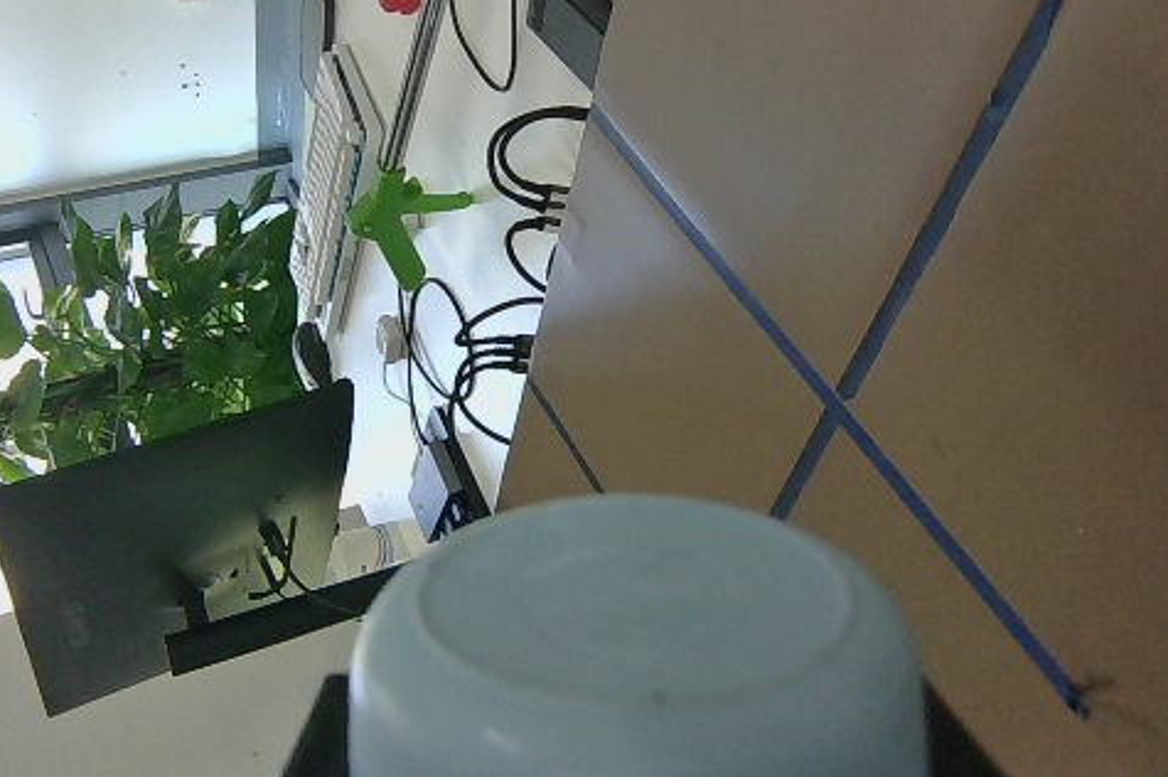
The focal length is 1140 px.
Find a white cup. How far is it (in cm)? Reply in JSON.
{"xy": [623, 692], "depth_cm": 10.4}
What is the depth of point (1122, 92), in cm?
37.3
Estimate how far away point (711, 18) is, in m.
0.554
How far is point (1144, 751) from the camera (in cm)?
42.5
